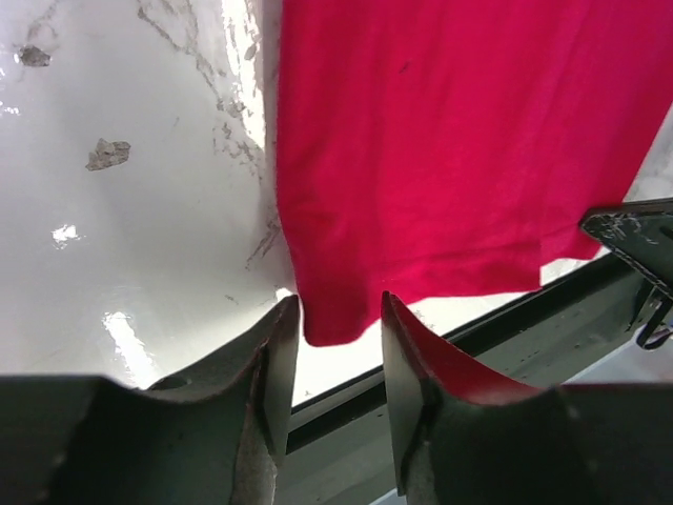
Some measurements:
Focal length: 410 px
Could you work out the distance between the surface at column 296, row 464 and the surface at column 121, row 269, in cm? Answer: 15.9 centimetres
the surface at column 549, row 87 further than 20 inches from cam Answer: nope
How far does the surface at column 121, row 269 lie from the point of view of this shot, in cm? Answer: 12.0 centimetres
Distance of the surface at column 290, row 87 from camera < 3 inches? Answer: nope
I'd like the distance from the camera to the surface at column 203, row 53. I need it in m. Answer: 0.101 metres
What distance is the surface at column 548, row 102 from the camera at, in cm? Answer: 16.7 centimetres
